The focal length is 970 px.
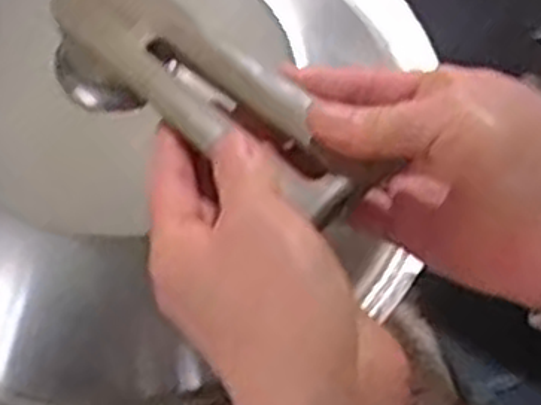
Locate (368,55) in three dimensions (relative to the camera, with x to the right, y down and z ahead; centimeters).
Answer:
(5.4, -8.0, 52.6)

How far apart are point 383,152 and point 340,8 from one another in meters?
0.210

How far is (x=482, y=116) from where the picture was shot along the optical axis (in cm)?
31.9

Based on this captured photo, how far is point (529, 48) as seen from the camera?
0.715 meters

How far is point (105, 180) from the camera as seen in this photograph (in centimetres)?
49.6

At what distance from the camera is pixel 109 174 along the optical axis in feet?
1.629

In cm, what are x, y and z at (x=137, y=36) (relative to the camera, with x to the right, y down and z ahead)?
(-5.5, -6.9, 40.4)

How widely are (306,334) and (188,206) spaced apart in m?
0.092

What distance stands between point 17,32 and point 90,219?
10.1cm

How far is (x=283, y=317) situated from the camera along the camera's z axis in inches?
10.91

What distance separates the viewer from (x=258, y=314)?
0.279 m

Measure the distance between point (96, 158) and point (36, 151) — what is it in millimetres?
30

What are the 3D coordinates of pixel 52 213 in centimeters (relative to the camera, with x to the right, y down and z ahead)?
(-11.1, 0.6, 49.4)

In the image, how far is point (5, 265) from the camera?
475mm

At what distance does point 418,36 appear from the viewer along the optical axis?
519 mm

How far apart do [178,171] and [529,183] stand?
13.2 cm

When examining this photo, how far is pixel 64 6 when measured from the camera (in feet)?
1.391

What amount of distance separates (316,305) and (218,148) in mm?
98
